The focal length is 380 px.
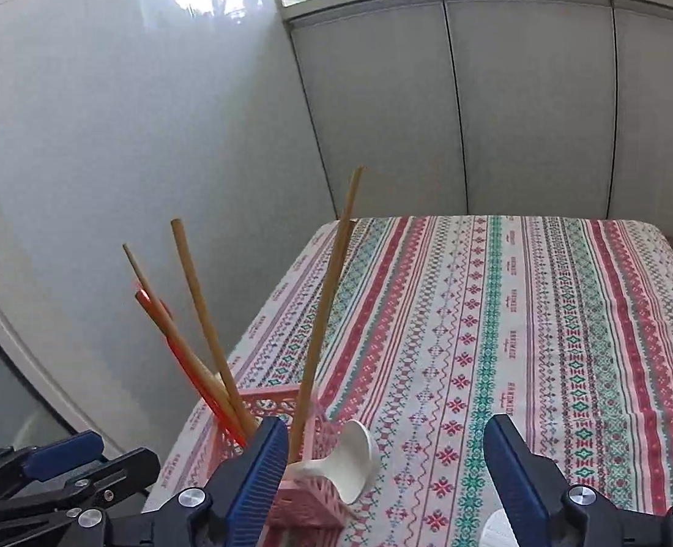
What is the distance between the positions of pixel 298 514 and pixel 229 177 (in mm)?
643

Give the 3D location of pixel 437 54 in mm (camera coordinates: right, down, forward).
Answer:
(220, -544, 786)

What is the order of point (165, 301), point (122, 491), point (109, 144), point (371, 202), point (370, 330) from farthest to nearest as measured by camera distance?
point (371, 202)
point (165, 301)
point (109, 144)
point (370, 330)
point (122, 491)

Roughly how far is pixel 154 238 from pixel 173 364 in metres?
0.212

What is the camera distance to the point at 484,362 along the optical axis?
1.148 feet

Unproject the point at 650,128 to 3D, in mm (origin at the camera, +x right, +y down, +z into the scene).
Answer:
(753, -407, 651)

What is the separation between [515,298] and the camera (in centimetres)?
41.1

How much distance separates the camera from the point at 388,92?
0.892 meters

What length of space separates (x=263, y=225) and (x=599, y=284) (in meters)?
0.678

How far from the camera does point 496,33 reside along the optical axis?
69.8 centimetres

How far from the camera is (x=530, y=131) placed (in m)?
0.807

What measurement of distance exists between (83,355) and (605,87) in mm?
1091

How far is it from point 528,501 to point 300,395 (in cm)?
16.9

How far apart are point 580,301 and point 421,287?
20.0 centimetres

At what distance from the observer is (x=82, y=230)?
43.8cm

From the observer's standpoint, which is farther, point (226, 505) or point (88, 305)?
point (88, 305)

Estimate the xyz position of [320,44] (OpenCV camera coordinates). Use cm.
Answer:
(-6.2, -60.6, 86.8)

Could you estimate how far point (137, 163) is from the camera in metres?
0.519

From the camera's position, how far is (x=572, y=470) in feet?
0.741

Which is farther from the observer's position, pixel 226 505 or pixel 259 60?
pixel 259 60

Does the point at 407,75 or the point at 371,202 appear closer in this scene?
the point at 407,75

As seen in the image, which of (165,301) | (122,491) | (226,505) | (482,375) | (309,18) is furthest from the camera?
(309,18)

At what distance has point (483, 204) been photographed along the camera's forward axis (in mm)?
979
